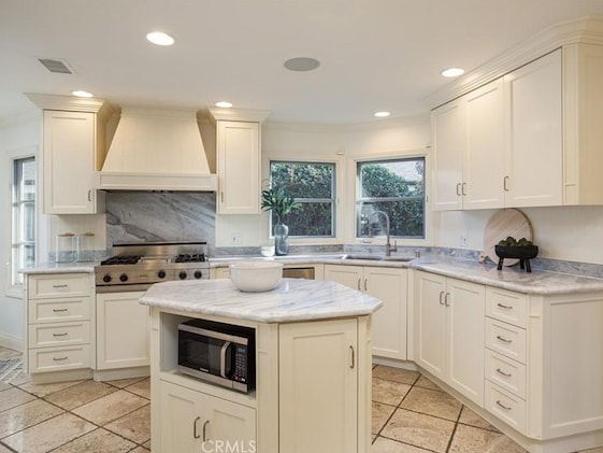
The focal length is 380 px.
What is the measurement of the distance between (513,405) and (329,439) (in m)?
1.27

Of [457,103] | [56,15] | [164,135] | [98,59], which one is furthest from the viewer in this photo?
[164,135]

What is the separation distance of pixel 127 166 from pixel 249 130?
1.22 meters

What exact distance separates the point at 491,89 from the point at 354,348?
218 centimetres

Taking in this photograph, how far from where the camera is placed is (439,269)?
298 cm

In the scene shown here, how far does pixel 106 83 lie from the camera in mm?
3066

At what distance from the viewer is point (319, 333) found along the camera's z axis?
1728mm

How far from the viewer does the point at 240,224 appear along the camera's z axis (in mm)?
4207

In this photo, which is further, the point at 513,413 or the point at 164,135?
the point at 164,135

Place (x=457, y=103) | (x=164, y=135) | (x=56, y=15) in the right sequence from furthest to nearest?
(x=164, y=135)
(x=457, y=103)
(x=56, y=15)

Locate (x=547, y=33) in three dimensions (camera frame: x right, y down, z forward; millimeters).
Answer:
(1468, -1147, 2209)

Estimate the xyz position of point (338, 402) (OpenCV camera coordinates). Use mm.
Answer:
(172, 827, 1758)

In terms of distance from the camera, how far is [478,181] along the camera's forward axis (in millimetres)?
2902

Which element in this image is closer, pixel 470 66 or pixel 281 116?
pixel 470 66

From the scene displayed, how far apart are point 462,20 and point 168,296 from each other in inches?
87.8

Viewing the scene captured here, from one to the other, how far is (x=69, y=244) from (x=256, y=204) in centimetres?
193

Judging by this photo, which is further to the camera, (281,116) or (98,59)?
(281,116)

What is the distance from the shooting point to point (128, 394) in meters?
3.06

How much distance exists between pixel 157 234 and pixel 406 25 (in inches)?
120

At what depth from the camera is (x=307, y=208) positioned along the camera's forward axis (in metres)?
4.44

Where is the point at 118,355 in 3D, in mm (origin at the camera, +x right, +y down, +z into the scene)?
(-1580, 1117, 3289)

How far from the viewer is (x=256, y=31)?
7.33ft

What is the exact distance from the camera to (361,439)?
5.85 feet
